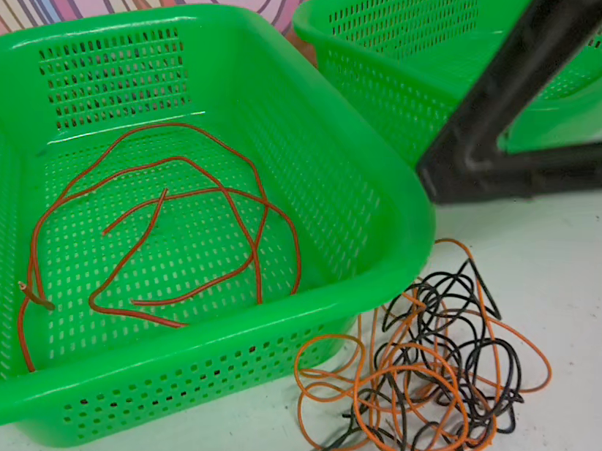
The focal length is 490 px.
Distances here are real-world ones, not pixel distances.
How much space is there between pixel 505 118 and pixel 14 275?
306 mm

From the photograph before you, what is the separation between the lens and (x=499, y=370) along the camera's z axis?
11.59 inches

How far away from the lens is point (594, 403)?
28.7 cm

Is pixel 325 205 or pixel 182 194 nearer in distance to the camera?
pixel 325 205

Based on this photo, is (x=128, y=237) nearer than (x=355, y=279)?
No

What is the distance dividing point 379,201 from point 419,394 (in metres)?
0.104

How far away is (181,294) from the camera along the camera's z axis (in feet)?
1.039

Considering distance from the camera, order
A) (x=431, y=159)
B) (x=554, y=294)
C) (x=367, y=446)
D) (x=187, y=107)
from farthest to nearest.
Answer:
1. (x=187, y=107)
2. (x=554, y=294)
3. (x=367, y=446)
4. (x=431, y=159)

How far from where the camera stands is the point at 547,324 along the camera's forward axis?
0.328m

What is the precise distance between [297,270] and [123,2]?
1.000 ft

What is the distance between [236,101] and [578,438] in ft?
1.199

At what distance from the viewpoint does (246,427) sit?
264 mm

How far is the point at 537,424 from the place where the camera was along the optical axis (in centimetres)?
27.6

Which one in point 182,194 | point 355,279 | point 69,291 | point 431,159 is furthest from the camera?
point 182,194

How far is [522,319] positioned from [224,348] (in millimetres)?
221

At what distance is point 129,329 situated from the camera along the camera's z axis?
304 mm

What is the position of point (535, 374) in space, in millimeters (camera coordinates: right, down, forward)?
(134, 82, 299)

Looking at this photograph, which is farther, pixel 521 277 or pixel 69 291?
pixel 521 277

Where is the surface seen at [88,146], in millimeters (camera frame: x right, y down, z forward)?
(-206, -71, 458)

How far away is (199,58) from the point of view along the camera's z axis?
48.1 centimetres

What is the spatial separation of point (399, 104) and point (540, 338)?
0.190 m

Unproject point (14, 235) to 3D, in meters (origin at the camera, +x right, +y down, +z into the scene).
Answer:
(-0.213, 0.007, 0.342)

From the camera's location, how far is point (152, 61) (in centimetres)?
46.9
